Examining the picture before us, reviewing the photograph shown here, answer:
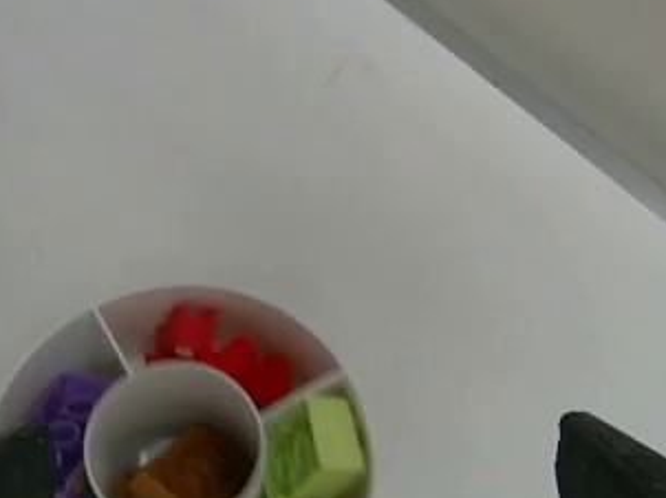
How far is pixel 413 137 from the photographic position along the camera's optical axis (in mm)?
500

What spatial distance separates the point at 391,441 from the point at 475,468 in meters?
0.043

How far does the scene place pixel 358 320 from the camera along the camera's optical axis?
17.55 inches

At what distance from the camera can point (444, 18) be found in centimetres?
54.7

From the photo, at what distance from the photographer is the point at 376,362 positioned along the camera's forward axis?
1.431 ft

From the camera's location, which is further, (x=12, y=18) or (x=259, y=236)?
(x=12, y=18)

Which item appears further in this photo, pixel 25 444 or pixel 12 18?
pixel 12 18

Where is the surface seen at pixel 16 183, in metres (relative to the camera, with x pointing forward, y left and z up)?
(0.460, 0.165, 0.034)

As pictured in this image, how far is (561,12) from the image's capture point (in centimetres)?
52.3

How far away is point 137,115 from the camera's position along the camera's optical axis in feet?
1.596

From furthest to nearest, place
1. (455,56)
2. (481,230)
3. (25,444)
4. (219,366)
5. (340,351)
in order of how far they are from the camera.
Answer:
(455,56), (481,230), (340,351), (219,366), (25,444)

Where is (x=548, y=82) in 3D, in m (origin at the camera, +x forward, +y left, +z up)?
(0.539, -0.131, 0.100)

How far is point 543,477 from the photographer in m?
0.420

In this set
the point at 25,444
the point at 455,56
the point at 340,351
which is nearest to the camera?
the point at 25,444

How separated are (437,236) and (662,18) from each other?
16.7 cm

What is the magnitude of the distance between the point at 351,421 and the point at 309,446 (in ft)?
0.063

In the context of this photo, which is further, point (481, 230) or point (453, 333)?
point (481, 230)

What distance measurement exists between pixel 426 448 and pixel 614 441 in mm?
306

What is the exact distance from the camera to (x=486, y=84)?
522mm

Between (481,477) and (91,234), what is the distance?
0.232 meters

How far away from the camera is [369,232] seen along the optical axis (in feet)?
1.540

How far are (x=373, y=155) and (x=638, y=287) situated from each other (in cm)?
16.2

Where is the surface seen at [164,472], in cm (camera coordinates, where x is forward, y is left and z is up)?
(31.2, 6.1, -8.2)
